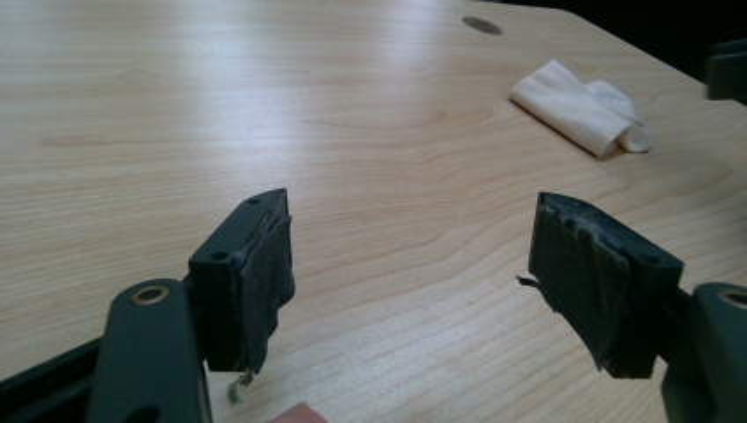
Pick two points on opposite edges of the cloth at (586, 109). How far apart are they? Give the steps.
True size ≈ 10.4 cm
Edge pixels: (534, 74), (647, 151)
Apparent size = √((647 - 534)² + (151 - 74)²) = 137 px
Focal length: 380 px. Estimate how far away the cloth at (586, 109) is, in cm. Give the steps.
Depth = focal length × true size / apparent size = 380 × 10.4 / 137 = 28.8 cm
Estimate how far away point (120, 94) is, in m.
0.193
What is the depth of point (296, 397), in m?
0.112
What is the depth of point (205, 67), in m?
0.230
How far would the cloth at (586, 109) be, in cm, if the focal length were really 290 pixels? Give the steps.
Depth = focal length × true size / apparent size = 290 × 10.4 / 137 = 22.0 cm
